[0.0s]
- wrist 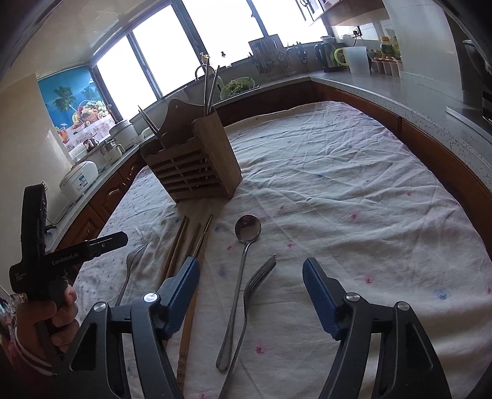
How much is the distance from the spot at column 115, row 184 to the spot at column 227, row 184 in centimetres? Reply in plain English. ~121 cm
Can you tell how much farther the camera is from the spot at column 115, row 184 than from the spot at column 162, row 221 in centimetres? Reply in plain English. 75 cm behind.
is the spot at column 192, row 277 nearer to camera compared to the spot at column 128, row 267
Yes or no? Yes
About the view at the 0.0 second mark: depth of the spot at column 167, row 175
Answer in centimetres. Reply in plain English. 32 cm or so.
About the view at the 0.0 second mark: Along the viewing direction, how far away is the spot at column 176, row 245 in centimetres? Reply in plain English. The camera is 27 cm from the spot at column 176, row 245.
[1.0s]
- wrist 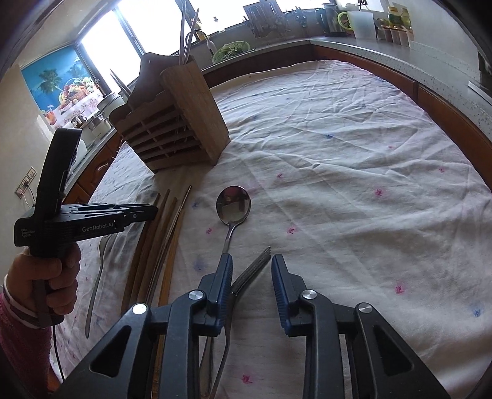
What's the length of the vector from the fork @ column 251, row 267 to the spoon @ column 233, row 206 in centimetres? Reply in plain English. roughly 6 cm
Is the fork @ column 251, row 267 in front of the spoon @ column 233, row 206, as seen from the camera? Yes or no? Yes
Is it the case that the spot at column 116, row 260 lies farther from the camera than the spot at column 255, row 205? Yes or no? Yes
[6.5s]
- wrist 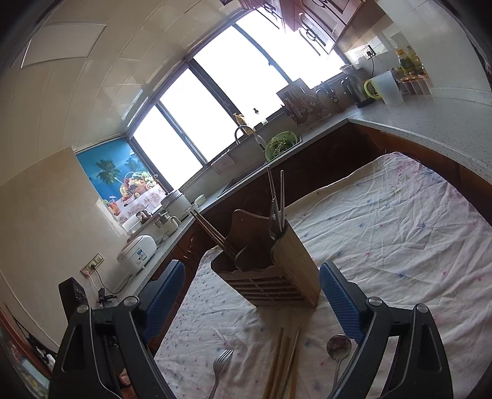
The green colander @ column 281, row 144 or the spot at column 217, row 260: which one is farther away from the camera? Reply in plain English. My answer is the green colander @ column 281, row 144.
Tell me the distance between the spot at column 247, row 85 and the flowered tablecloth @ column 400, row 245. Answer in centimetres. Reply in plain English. 196 cm or so.
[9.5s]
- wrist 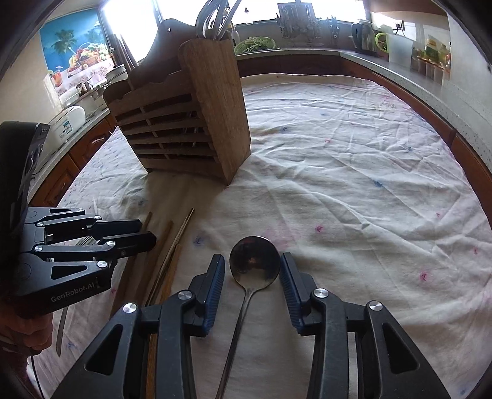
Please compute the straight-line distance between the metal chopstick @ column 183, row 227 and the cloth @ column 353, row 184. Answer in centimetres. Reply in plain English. Around 16 cm.
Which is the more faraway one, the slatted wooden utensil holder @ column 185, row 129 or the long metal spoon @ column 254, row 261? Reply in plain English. My answer is the slatted wooden utensil holder.
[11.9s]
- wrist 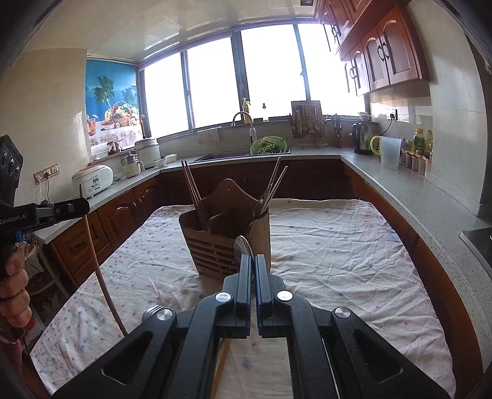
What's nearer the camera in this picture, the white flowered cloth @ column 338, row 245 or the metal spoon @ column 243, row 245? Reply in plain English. It's the metal spoon.
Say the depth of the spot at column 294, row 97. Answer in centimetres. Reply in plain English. Somewhere near 165 cm.
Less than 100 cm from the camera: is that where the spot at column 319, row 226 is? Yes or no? Yes
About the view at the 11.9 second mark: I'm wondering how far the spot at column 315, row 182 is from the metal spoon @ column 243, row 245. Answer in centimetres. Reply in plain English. About 123 cm apart.
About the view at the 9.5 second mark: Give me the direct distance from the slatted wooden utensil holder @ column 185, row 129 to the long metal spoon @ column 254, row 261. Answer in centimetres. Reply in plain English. They're about 13 cm apart.
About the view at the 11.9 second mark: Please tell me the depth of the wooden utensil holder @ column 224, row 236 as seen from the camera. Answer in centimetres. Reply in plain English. Maybe 29 cm.
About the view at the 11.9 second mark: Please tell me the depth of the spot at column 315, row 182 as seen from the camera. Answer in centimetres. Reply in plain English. Roughly 125 cm.
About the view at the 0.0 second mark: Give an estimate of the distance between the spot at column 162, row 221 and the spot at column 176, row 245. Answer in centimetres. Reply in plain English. 9 cm
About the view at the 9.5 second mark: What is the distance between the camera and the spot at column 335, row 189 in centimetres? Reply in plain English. 16 cm from the camera.
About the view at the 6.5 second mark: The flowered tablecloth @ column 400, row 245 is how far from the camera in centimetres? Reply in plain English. Roughly 23 cm from the viewpoint.
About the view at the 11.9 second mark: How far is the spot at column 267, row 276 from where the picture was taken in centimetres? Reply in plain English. Its depth is about 10 cm.
